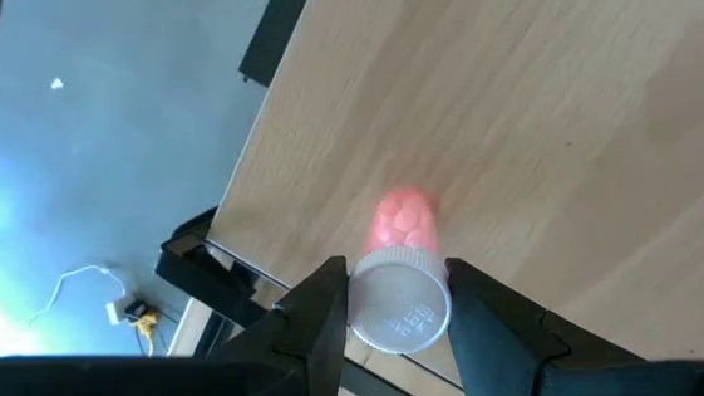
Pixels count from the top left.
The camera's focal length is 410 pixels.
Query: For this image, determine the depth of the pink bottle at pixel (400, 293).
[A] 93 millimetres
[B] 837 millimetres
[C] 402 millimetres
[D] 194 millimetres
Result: A
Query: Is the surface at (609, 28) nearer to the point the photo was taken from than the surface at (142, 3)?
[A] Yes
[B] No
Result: A
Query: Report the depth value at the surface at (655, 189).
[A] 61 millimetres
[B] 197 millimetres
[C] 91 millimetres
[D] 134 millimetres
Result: D
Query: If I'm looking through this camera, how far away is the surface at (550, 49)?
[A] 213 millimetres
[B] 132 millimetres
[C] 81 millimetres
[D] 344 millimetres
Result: B
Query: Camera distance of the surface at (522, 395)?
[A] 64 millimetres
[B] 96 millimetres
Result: A
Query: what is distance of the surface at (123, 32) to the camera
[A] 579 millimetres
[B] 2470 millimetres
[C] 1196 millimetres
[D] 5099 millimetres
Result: C
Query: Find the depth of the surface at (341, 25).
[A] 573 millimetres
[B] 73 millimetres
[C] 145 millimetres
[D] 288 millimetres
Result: C
